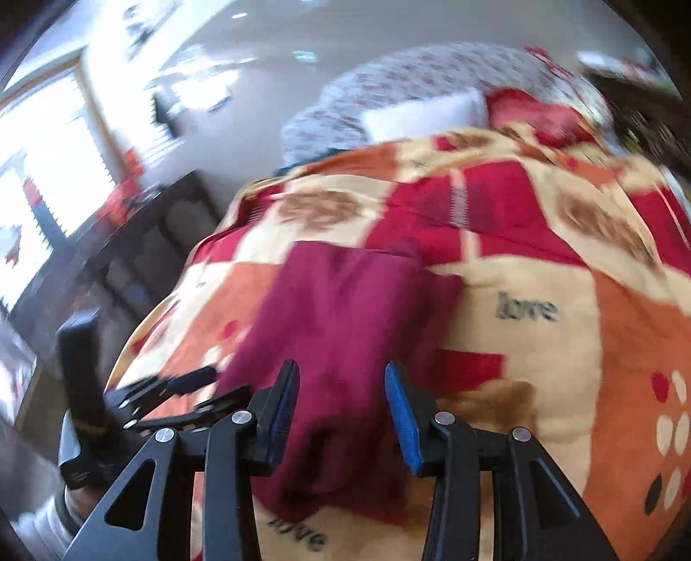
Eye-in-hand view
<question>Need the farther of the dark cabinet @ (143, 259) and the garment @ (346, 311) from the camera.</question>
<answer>dark cabinet</answer>
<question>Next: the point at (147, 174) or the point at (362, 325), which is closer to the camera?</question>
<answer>point at (362, 325)</answer>
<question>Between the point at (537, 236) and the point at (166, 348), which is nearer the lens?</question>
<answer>point at (537, 236)</answer>
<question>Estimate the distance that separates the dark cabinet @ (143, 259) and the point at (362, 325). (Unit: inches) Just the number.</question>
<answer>99.5</answer>
